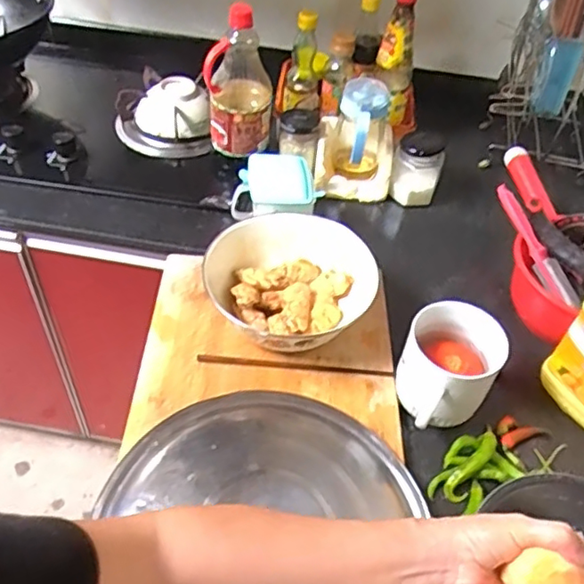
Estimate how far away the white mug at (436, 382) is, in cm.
69.3
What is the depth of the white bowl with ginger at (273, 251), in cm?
79.2
